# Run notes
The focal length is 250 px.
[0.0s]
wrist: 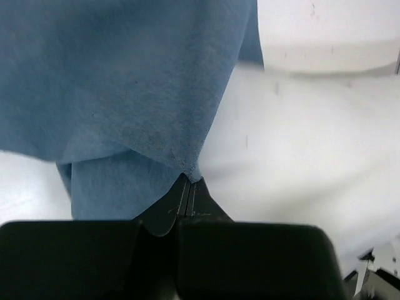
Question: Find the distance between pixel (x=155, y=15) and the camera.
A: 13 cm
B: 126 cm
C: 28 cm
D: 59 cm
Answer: C

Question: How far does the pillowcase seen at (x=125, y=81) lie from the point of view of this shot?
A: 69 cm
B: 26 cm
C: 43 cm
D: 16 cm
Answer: B

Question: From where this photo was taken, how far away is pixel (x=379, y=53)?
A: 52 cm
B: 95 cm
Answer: A

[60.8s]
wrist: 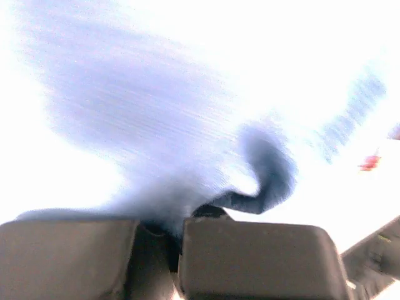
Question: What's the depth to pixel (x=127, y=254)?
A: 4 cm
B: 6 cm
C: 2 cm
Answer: A

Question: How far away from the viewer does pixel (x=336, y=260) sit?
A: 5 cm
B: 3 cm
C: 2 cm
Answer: B

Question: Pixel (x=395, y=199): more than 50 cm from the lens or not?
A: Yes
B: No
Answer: B

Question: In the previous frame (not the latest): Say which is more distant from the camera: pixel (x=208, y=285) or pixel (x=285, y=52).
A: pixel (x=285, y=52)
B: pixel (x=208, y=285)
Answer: A

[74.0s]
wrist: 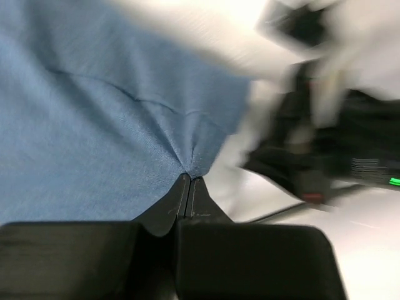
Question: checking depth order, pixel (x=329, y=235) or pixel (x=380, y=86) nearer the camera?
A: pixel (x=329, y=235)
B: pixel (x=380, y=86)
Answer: B

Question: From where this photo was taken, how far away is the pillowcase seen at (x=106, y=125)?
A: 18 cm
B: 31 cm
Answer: B

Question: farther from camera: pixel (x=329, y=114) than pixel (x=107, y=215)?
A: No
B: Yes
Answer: A

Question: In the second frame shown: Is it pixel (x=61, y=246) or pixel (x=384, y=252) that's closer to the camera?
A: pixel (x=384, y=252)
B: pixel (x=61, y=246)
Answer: B

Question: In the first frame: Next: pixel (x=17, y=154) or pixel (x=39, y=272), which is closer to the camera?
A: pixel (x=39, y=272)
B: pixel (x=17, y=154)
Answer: A

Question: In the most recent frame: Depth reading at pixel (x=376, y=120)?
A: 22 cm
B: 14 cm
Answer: B

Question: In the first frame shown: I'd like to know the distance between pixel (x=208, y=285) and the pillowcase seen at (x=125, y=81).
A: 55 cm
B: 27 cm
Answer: B

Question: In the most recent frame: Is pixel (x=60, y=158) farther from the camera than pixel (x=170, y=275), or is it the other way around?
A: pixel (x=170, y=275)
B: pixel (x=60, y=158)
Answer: B

